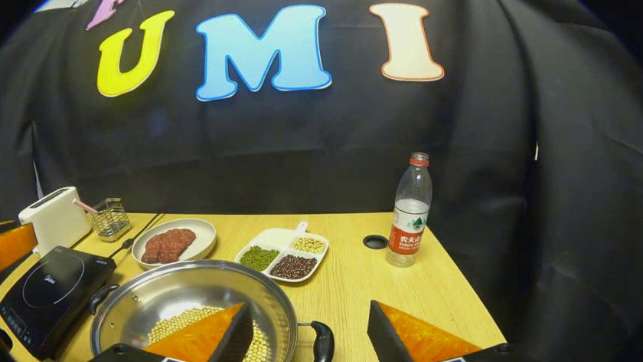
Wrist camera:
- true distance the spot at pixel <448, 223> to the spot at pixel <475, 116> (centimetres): 36.5
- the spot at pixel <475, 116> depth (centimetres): 56.5
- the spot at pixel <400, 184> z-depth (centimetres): 40.4
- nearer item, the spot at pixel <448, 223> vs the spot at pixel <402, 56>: spot at pixel <402, 56>
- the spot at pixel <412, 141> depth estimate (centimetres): 61.4
